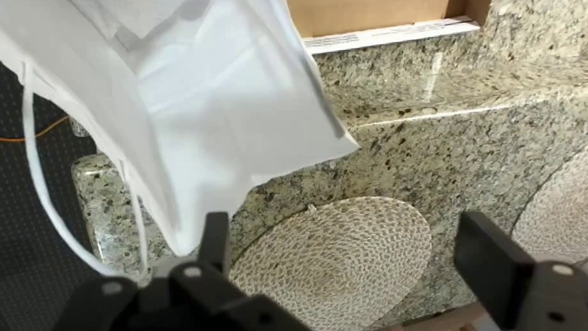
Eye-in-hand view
For this image, determine the depth of the spot at 586,299. In inches, please.
About 4.4 in.
For this image, determine the depth of the spot at 429,2. In inches, please.
About 26.4 in.
For this image, determine the depth of the spot at 331,73. In inches, please.
About 26.8 in.
For this image, determine the depth of the spot at 524,18. In inches, please.
About 29.6 in.
For this image, determine the depth of the spot at 216,264. In inches, please.
About 4.9 in.
